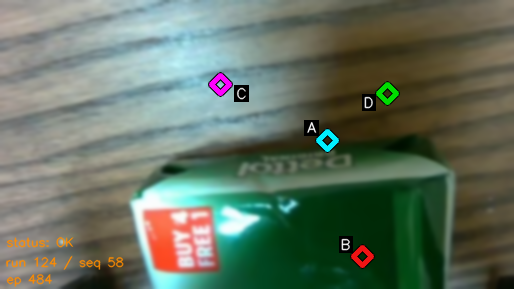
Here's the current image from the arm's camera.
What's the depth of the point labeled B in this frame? 65 mm.
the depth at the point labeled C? 84 mm.
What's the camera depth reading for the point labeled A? 85 mm.
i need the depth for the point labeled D 81 mm.
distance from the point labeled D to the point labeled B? 34 mm.
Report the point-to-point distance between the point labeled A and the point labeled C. 25 mm.
